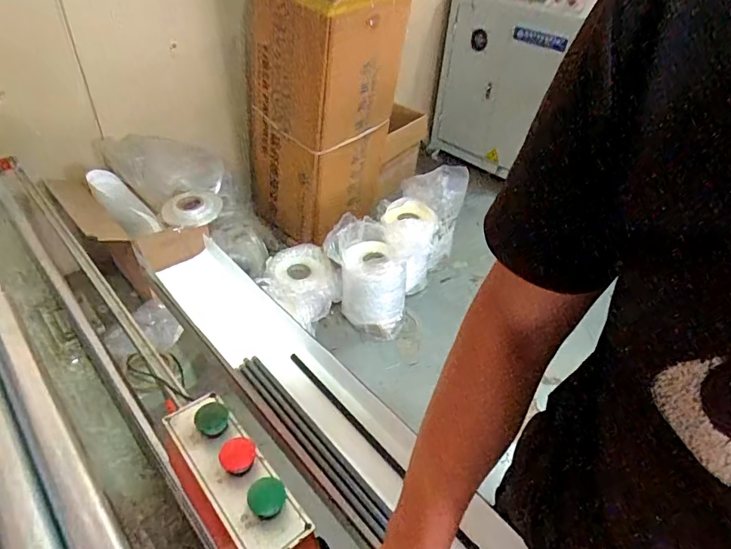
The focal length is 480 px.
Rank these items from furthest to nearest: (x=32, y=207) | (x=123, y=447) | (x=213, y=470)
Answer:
(x=32, y=207) → (x=123, y=447) → (x=213, y=470)

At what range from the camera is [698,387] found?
0.743 feet

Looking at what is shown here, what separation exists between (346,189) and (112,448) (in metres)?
1.828

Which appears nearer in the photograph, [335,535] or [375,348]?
[335,535]

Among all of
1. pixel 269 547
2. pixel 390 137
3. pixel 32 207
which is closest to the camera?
pixel 269 547

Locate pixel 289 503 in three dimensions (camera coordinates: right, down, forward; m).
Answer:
(-0.079, 0.239, 0.499)

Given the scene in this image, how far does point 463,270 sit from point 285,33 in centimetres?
112.3

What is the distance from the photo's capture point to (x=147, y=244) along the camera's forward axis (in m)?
1.725

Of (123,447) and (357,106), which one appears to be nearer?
(123,447)

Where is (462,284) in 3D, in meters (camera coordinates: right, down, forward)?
(0.390, 0.041, 1.918)

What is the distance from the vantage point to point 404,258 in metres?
1.662

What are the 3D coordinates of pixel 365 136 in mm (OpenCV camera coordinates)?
(-2, -613, 2121)

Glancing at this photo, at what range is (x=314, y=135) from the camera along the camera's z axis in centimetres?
189.0

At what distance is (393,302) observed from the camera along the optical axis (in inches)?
68.76

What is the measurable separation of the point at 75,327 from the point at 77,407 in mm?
173

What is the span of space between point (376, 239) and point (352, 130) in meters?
0.543

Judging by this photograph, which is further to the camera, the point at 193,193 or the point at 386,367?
the point at 193,193

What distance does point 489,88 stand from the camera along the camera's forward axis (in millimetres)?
2575

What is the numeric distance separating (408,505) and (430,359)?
1.296m

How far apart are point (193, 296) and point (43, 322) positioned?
282 millimetres

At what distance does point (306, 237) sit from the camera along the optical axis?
2.539 metres

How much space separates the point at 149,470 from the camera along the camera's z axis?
69.8 cm

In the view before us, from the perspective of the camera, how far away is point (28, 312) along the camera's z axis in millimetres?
934
